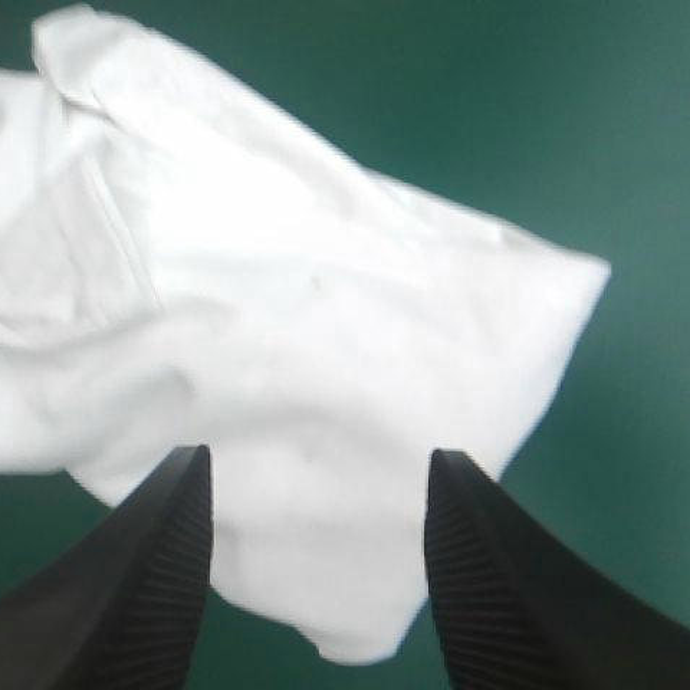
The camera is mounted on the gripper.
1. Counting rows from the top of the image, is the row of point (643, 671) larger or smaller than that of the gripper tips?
larger
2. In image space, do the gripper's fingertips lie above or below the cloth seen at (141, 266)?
below
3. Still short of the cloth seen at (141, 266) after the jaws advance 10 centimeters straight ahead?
yes
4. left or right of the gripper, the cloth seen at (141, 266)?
left
